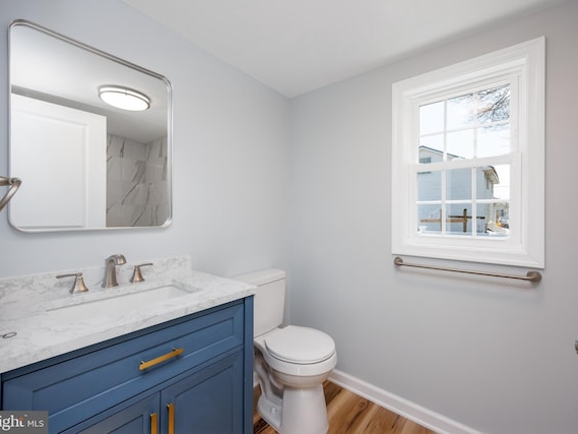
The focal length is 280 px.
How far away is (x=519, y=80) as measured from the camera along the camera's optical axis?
1.41 meters

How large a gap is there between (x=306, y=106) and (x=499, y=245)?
5.48 feet

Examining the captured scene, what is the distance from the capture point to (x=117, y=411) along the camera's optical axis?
90cm

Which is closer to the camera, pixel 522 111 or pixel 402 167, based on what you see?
pixel 522 111

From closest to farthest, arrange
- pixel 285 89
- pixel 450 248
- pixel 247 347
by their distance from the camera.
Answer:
pixel 247 347, pixel 450 248, pixel 285 89

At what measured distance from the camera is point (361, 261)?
194 cm

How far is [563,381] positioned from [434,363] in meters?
0.58

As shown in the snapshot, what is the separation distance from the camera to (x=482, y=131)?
61.2 inches

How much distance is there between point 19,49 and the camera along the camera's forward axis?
1.15m

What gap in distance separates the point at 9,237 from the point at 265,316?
4.38 ft

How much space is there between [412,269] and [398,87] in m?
1.17

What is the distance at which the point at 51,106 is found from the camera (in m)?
1.22

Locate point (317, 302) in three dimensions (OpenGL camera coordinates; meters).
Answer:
(0.23, -0.68, -2.18)

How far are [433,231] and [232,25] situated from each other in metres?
1.69

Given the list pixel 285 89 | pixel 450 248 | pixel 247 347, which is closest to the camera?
pixel 247 347

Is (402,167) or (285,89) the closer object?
(402,167)

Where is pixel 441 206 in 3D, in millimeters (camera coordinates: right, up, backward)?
(973, 64, -1708)

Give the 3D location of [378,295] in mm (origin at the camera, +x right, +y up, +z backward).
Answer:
(614, -534, -1852)

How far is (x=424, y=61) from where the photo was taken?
1.66 metres

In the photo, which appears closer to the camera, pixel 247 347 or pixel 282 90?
pixel 247 347

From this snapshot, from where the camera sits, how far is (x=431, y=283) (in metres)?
1.63

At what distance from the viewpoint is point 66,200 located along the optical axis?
126 centimetres

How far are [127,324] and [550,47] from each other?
7.04 feet
